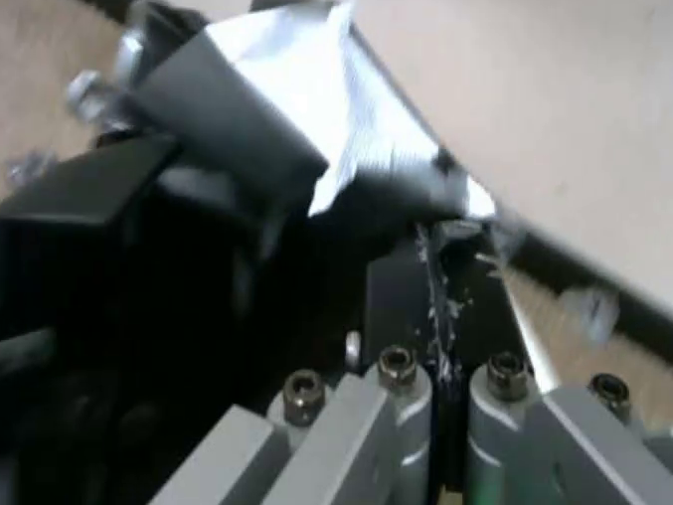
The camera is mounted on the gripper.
Prompt: depth from camera for the surface at (664, 368)
Response: ~48.4 cm

Prompt: Is the distance from the camera to the surface at (557, 51) smaller than the distance from the camera to the surface at (649, 352)? Write 1 for yes and 0 for no.
Response: 1

Prompt: Depth reading at the surface at (607, 106)?
Response: ~37.7 cm

Prompt: If I'm looking through this camera, how far away is the surface at (588, 79)?
Response: ~37.3 cm

Prompt: What's the 3D distance the surface at (607, 106) to the surface at (557, 51)?
Response: ~5.6 cm

Prompt: Report the depth value at the surface at (623, 74).
Response: ~35.5 cm

Prompt: What's the range from the camera to the surface at (589, 97)?
Response: ~38.2 cm

